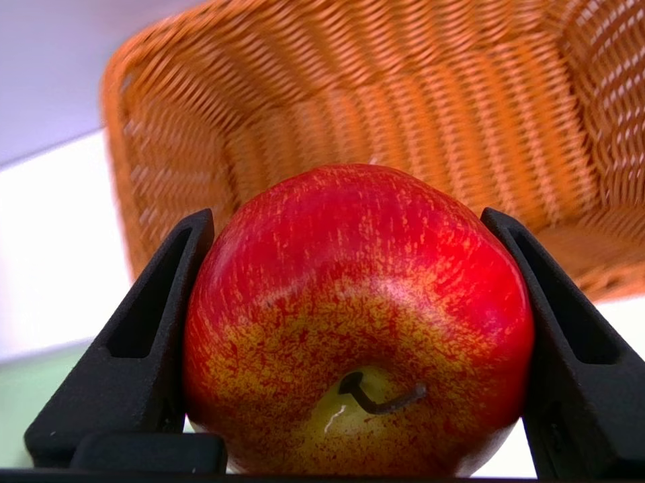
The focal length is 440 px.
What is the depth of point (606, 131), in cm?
24.3
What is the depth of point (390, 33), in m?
0.257
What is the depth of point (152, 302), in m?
0.091
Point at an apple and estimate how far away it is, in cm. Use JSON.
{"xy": [358, 329], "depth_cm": 7.3}
